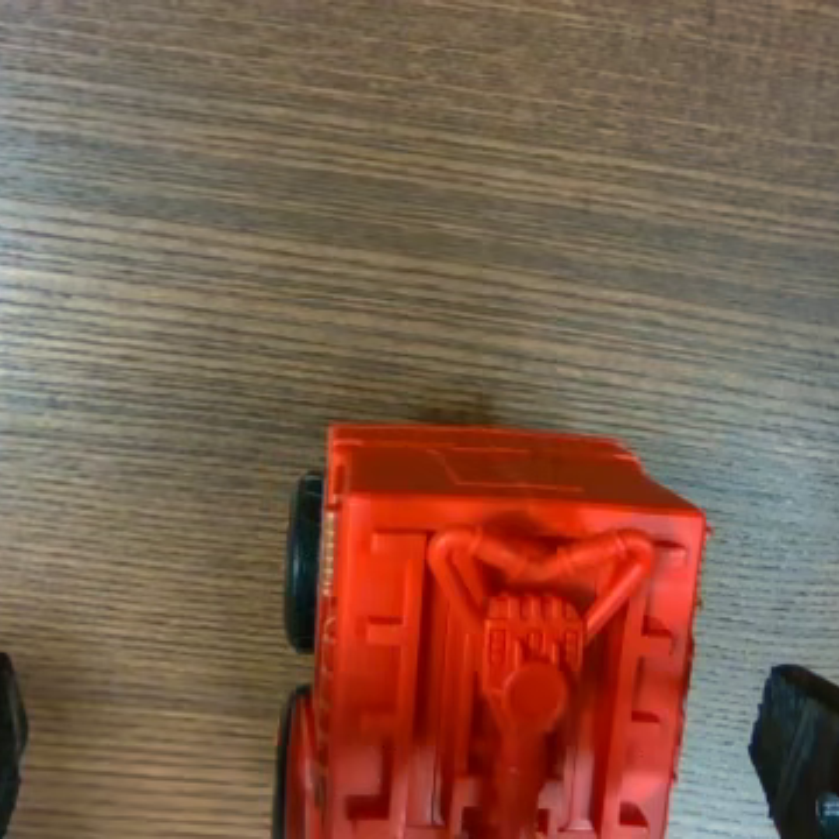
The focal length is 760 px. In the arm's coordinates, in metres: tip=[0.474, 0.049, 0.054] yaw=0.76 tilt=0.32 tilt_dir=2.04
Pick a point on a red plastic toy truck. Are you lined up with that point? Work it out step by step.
Red plastic toy truck: pixel (492, 574)
Going straight down, the gripper lands at: (399, 694)
Offset right in the image ≈ 0.010 m
Offset up in the image ≈ 0.018 m
Image right, in the arm's axes = (cos(yaw), sin(yaw)) = (cos(0.76), sin(0.76)) = (0.725, 0.689)
Image up, in the arm's axes = (-sin(yaw), cos(yaw)) = (-0.689, 0.725)
Move = offset right × image right + offset up × image up = 0.010 × (0.725, 0.689) + 0.018 × (-0.689, 0.725) = (-0.005, 0.020) m
New position = tip + move = (0.474, 0.049) + (-0.005, 0.020) = (0.469, 0.069) m
Distance to move = √((-0.005)² + 0.020²) = 0.021 m
Lined up (within 0.02 m)? 0.021 ≥ 0.02, so no
